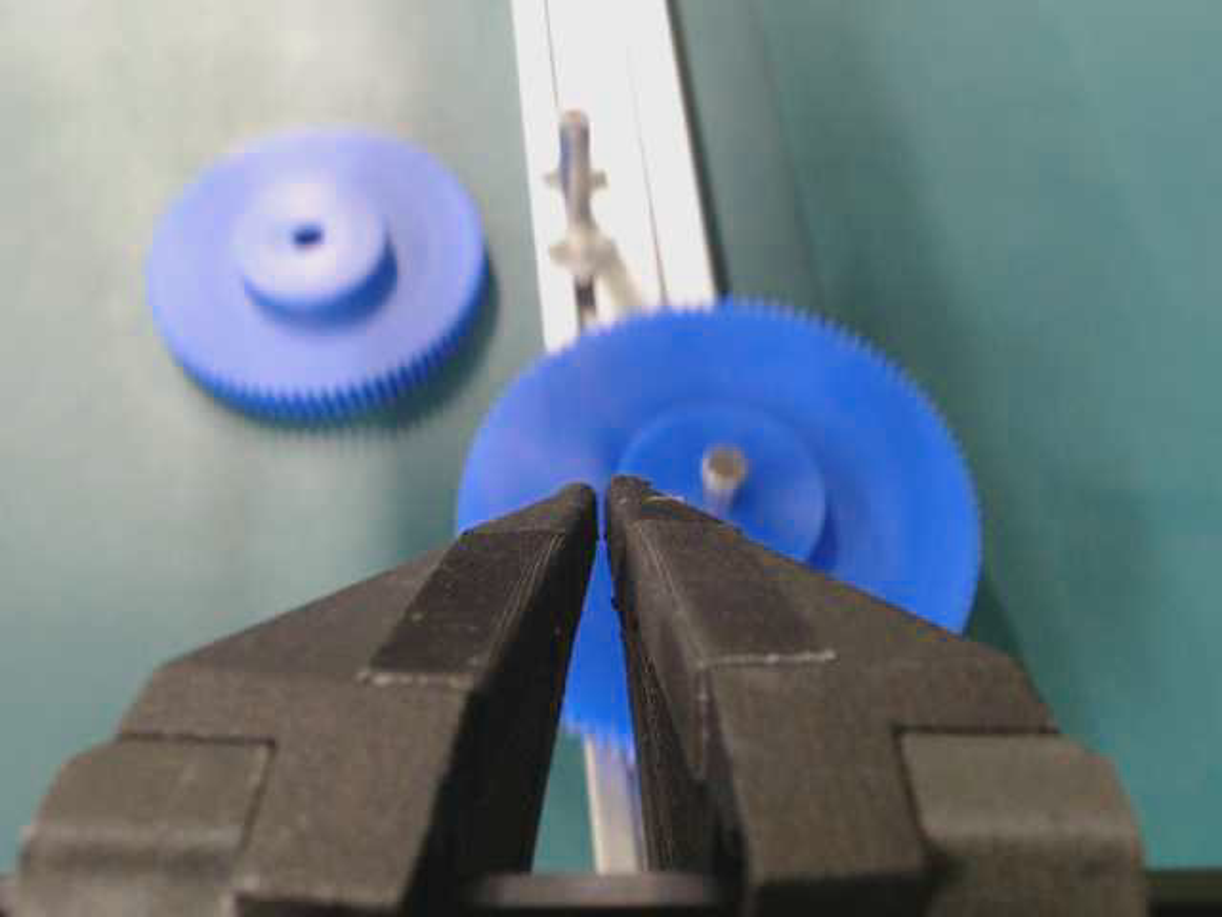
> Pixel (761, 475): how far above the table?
about 6.2 centimeters
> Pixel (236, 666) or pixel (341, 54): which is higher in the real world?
pixel (236, 666)
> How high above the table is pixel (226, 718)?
about 31.3 centimeters
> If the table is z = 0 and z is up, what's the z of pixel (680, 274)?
about 1.7 centimeters
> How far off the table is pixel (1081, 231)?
about 0.0 centimeters
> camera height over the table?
about 37.8 centimeters
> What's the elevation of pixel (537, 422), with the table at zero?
about 5.4 centimeters
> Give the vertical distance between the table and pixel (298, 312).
about 2.3 centimeters
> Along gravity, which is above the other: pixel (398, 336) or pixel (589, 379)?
pixel (589, 379)
